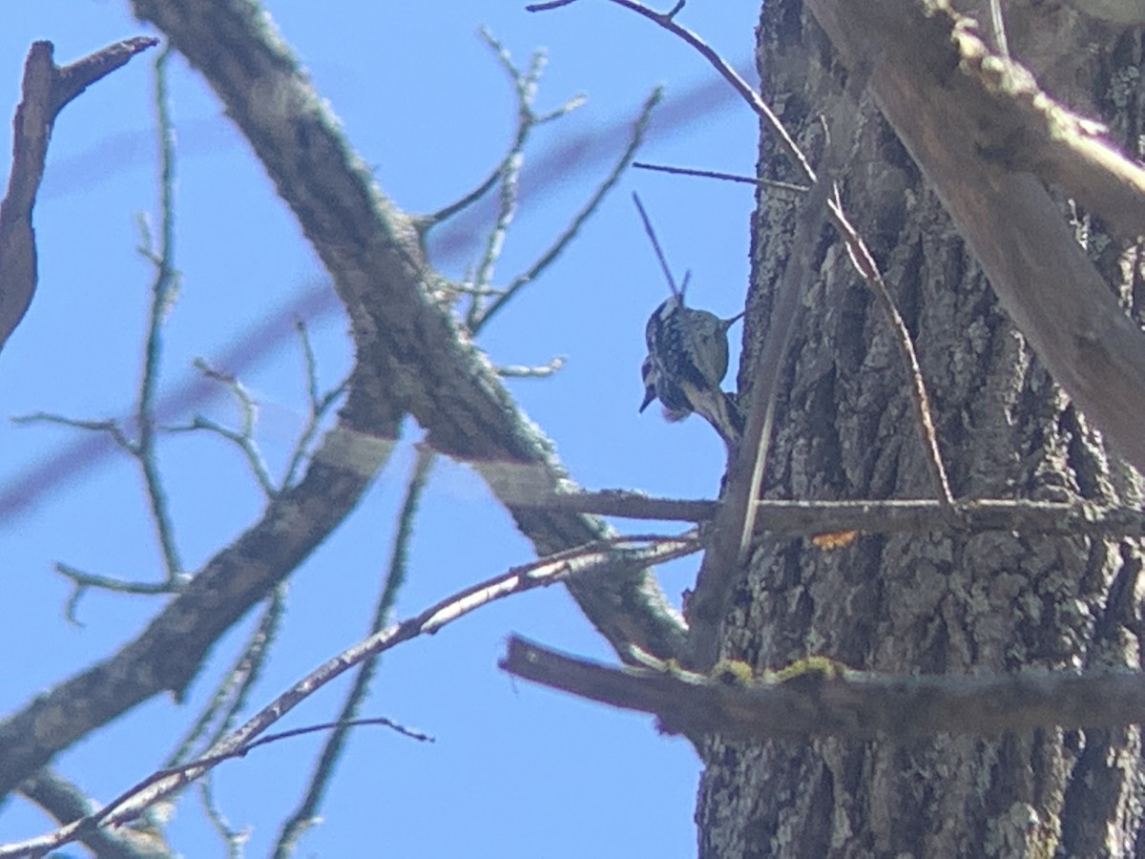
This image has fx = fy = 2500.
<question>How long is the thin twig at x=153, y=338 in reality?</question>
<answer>approximately 45 centimetres</answer>
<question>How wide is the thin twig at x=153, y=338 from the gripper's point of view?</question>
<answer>approximately 1 centimetre</answer>
